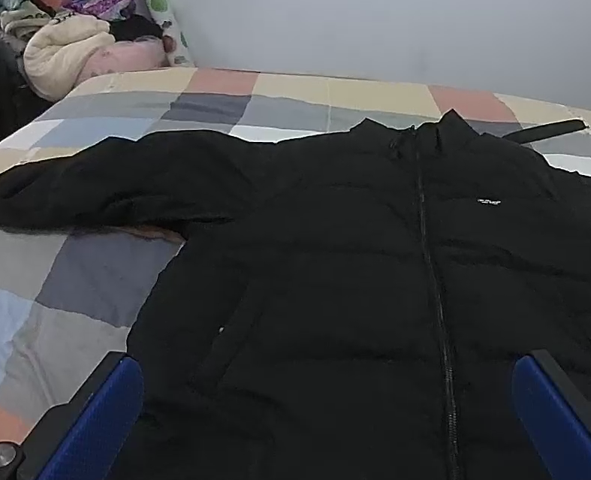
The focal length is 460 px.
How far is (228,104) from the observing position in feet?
3.371

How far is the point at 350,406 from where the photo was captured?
0.341 meters

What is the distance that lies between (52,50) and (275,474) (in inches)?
78.57

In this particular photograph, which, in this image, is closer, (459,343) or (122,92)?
(459,343)

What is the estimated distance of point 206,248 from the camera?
0.548m

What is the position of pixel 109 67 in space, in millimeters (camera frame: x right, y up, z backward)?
(-797, 714, -1745)

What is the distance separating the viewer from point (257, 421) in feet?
1.108

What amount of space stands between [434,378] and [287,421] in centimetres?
12.4

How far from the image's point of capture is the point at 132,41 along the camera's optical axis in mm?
1857

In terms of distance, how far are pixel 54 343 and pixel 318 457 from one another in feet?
1.083

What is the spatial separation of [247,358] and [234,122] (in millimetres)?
663

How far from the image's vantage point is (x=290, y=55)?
203.7cm

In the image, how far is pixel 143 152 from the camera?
650 millimetres

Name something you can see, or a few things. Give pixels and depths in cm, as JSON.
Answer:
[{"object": "black puffer jacket", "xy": [411, 299], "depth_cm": 44.1}]

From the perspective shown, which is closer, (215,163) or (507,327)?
(507,327)

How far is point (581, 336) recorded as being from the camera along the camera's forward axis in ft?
1.324

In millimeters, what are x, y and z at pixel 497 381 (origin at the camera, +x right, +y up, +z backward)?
(164, -119, -344)
